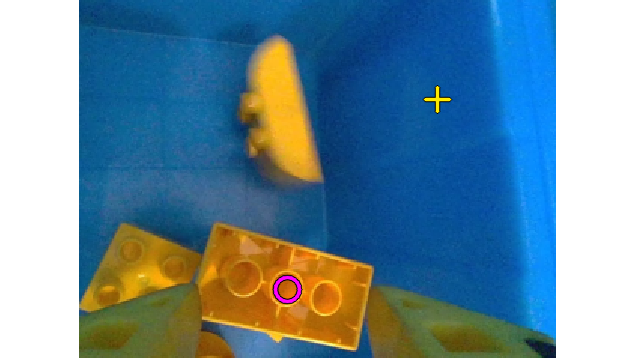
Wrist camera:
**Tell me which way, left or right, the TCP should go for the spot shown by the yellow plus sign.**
Right.

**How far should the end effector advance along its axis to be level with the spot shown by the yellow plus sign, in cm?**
~4.2cm.

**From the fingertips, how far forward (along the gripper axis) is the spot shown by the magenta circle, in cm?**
~2.2cm.

